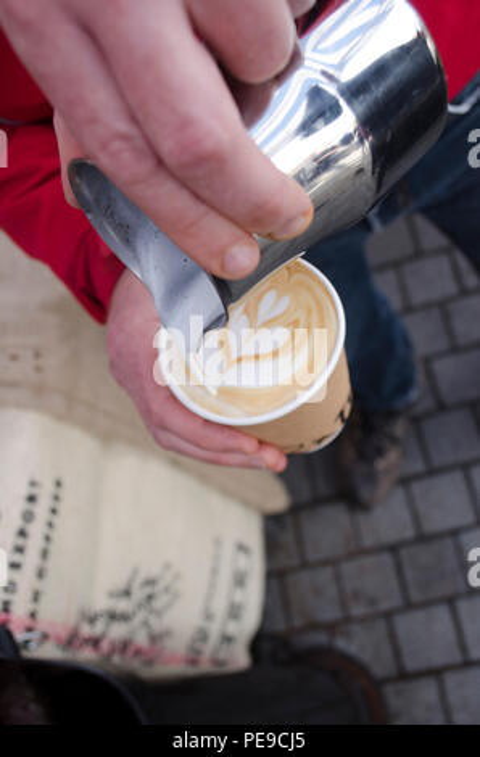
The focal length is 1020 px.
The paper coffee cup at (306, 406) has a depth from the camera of 18 in.
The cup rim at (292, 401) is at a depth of 18 in.
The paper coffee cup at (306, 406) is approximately 3 in in width.
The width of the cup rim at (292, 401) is 3 in.
